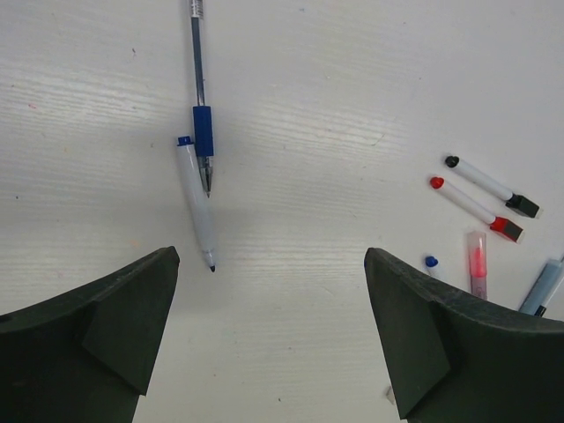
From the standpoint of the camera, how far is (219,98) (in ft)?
0.681

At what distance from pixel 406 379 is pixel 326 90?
181mm

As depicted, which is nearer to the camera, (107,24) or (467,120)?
(107,24)

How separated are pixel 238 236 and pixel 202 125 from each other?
74mm

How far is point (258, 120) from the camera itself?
0.713 ft

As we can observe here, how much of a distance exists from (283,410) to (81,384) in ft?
0.745

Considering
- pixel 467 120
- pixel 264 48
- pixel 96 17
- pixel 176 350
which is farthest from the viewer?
pixel 467 120

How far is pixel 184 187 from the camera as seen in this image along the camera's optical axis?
0.212 m

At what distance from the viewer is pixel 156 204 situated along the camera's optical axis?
20.9cm

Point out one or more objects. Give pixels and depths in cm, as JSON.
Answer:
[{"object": "small red cap", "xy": [505, 229], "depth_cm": 28.7}, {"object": "small black cap", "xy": [523, 206], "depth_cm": 28.7}, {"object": "blue-gripped ballpoint", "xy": [201, 97], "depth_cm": 20.1}, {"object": "white blue-ended pen", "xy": [196, 198], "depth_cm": 21.5}]

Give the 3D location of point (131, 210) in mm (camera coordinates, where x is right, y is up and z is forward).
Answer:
(-92, 4, 206)

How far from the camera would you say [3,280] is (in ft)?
0.634

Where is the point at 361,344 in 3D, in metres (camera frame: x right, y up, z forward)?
(0.063, -0.104, 0.280)

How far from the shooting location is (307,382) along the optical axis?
0.894 feet

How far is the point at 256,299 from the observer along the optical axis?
24.3 cm

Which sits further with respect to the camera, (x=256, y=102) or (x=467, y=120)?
(x=467, y=120)

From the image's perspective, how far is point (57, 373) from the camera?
72mm

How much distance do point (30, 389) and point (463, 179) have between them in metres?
0.292
